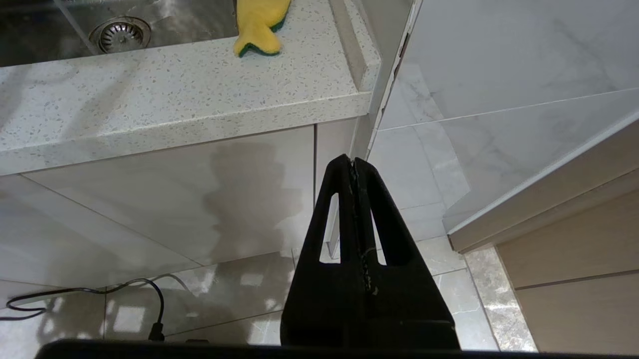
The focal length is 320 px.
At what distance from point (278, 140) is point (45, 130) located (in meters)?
0.222

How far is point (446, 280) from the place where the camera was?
3.252ft

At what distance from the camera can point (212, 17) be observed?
0.614 meters

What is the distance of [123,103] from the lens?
301 millimetres

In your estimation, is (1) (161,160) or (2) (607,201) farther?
(2) (607,201)

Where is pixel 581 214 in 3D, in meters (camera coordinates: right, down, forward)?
(0.553, 0.068, 0.671)

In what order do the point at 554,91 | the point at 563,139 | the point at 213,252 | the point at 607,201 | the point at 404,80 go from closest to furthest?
the point at 404,80 → the point at 554,91 → the point at 563,139 → the point at 607,201 → the point at 213,252

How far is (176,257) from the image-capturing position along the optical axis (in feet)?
2.717

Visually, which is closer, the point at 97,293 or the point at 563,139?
the point at 563,139

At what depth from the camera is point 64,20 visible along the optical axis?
2.024 feet

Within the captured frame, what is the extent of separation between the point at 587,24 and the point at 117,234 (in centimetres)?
71.3

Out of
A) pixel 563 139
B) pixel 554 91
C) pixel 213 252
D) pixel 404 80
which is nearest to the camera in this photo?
pixel 404 80

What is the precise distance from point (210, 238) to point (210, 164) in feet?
1.213

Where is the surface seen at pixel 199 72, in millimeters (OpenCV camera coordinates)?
(-119, -109, 315)

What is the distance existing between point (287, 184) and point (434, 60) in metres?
0.316

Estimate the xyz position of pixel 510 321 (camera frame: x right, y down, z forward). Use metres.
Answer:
(0.580, 0.423, 0.969)

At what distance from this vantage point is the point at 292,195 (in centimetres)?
56.8

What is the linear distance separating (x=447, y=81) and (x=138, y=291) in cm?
108.4

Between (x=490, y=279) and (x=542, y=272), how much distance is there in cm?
17.2

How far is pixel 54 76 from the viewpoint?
31.2cm

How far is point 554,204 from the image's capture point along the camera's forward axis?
0.592 m

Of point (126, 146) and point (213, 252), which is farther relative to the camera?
point (213, 252)

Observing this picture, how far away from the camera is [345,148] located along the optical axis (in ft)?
1.414
